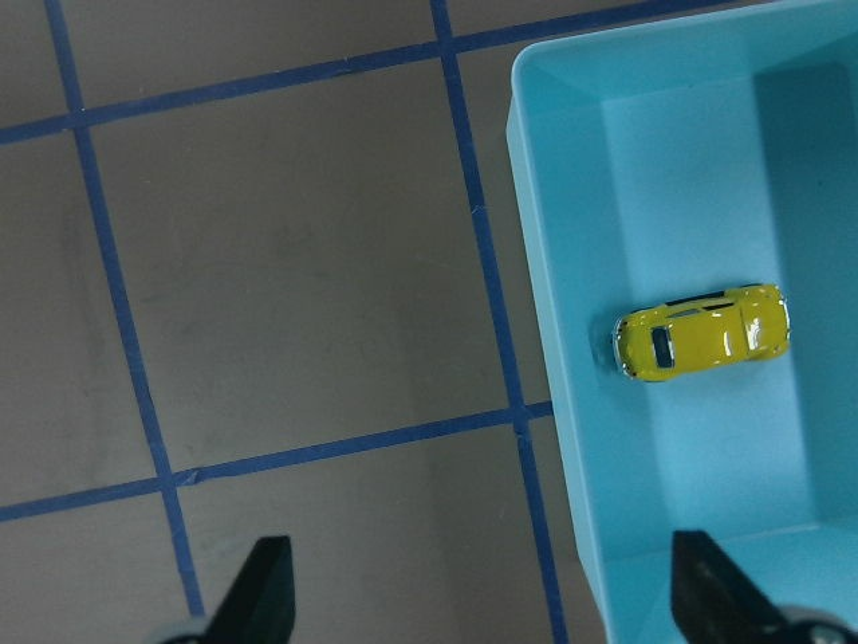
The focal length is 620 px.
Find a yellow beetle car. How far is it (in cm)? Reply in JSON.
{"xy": [675, 338], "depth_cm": 37.0}
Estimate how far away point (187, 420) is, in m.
0.410
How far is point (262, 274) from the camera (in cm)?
40.0
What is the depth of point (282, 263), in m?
0.399
